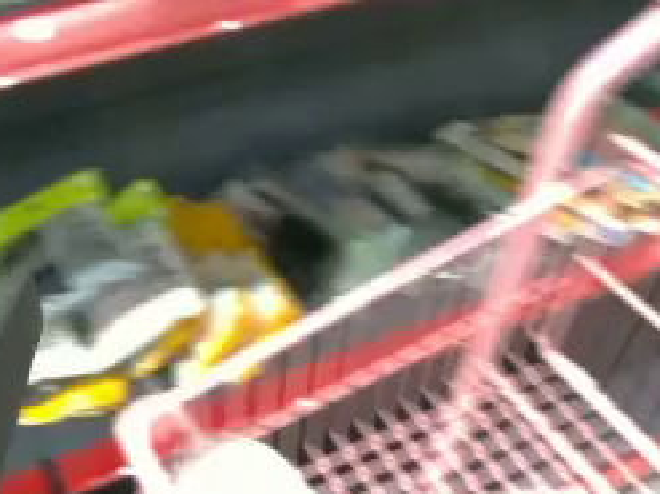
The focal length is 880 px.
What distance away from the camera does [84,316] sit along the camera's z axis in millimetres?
871

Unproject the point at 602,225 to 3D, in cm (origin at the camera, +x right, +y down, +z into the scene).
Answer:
(30.3, -2.1, 100.6)

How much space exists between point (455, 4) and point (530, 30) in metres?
0.133

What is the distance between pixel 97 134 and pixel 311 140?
26.4 cm

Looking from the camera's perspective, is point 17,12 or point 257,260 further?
point 257,260

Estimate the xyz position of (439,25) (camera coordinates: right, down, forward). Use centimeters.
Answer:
(12.9, -26.2, 109.3)

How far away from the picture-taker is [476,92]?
3.853ft

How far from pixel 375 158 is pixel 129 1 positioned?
51.7 centimetres

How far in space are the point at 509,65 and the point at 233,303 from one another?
0.532 meters

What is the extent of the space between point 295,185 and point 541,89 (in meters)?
0.406

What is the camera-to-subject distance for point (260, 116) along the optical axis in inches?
41.46

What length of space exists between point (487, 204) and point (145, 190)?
0.383 m

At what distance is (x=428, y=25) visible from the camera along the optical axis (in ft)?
3.569

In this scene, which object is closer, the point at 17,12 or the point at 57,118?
the point at 17,12

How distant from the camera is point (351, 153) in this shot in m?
1.073

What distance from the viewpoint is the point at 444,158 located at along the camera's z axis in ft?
3.527

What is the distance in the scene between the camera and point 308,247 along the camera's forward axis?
94.9 cm

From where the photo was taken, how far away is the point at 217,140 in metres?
1.046

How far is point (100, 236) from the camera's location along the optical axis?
0.910m

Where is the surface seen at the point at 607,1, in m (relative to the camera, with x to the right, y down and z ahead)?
(0.357, -0.314, 1.189)
